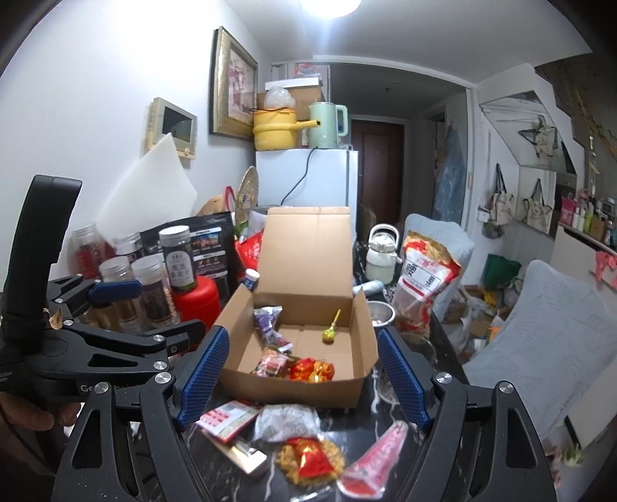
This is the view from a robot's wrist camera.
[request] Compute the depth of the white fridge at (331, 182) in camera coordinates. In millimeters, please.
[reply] approximately 1109 millimeters
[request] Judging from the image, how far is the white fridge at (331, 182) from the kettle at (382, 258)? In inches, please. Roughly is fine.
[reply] approximately 22 inches
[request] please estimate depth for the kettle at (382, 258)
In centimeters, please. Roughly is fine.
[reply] approximately 71 centimeters
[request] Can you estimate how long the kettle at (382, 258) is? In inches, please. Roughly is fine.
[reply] approximately 8 inches
